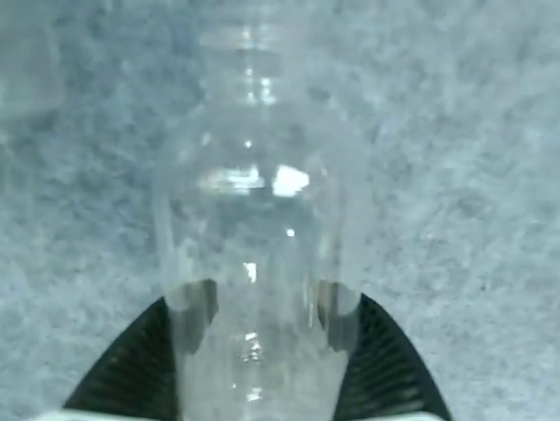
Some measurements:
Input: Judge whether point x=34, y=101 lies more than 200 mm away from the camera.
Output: No
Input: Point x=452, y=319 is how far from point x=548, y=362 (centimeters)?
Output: Just about 3.8 cm.
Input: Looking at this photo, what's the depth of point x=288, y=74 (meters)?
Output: Looks like 0.102 m.
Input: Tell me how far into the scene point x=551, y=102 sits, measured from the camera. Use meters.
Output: I'd say 0.106 m.
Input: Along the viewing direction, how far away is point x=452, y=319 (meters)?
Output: 0.132 m from the camera.
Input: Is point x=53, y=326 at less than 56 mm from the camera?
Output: No
